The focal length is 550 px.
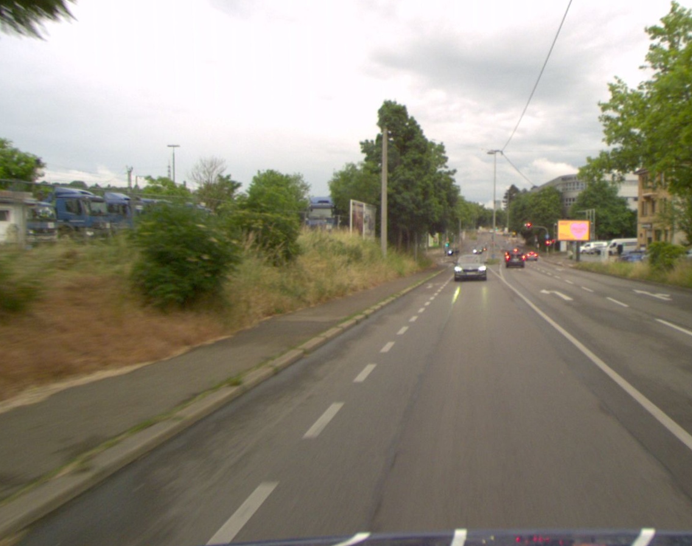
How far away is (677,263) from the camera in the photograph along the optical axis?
2268 cm

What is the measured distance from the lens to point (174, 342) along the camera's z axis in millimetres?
9329

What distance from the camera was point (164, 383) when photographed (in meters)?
7.58

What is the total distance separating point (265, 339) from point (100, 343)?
2.88 meters

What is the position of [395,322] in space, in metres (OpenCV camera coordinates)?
(1.31, 1.17, 13.33)

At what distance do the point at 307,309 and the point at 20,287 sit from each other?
7894 millimetres

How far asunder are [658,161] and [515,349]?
15736 millimetres

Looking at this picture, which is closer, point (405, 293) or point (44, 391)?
point (44, 391)

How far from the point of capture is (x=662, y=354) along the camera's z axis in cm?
806

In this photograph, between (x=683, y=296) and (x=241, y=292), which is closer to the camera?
(x=241, y=292)

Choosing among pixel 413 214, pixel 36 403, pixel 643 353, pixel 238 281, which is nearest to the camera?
pixel 36 403

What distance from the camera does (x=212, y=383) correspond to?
7.49 metres

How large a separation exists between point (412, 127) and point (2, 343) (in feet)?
127

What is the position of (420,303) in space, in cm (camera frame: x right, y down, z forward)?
(257, 98, 1784)

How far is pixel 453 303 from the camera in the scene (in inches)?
695

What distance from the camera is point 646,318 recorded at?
12.6 meters

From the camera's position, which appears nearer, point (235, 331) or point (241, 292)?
point (235, 331)

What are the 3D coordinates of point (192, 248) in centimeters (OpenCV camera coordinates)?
(-255, -46, 1063)

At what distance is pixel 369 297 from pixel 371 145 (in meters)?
28.6

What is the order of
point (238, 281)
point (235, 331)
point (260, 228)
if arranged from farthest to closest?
point (260, 228), point (238, 281), point (235, 331)

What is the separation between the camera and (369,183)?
133 ft

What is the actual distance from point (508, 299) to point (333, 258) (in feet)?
27.9

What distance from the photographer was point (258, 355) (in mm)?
9248
